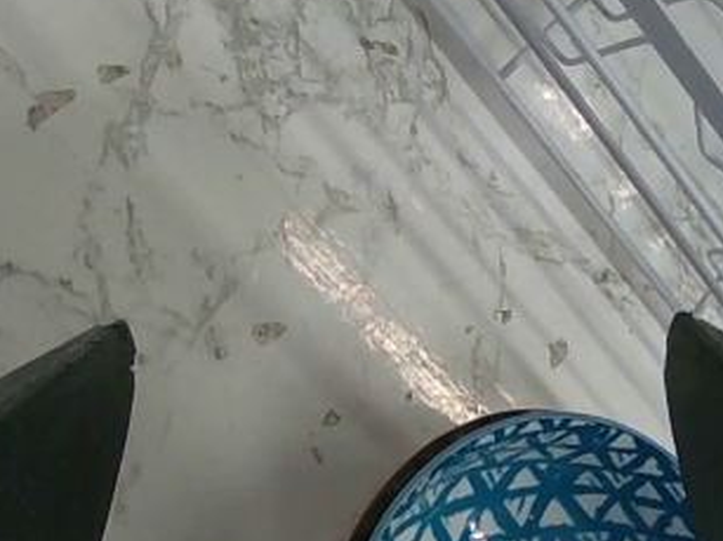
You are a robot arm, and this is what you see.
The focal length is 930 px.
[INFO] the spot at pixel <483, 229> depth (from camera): 0.315 meters
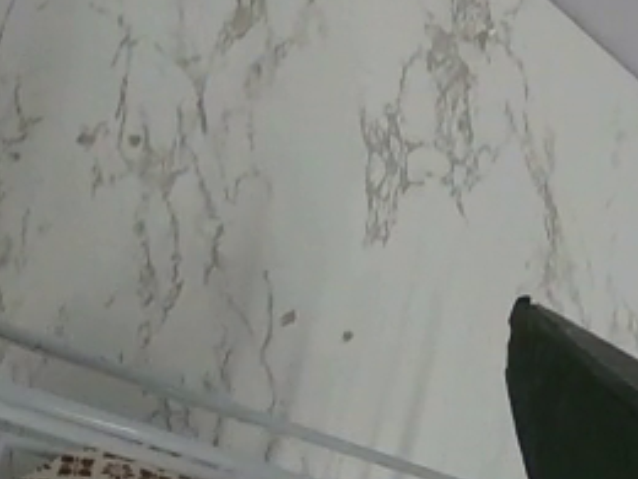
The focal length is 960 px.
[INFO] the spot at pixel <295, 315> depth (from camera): 0.321 meters
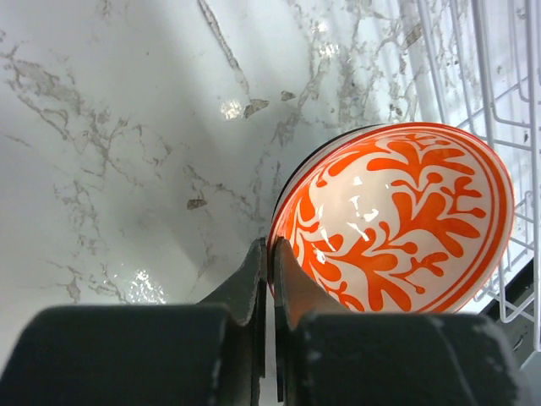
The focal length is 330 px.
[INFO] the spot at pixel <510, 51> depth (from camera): 0.273 meters
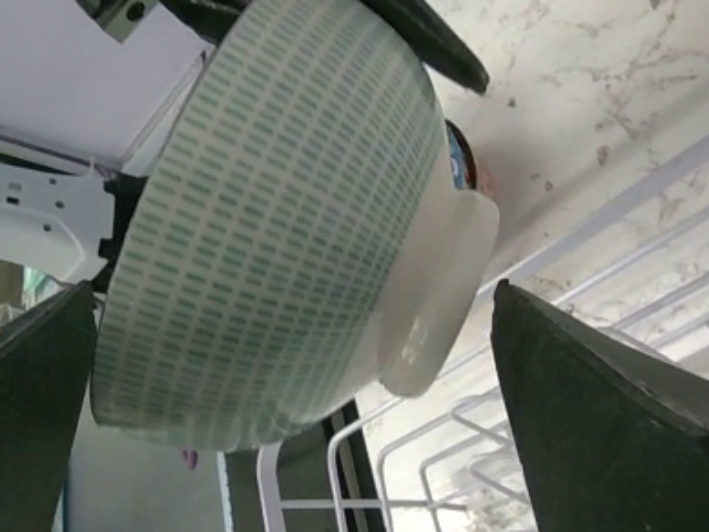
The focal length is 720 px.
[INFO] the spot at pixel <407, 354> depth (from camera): 0.147 meters
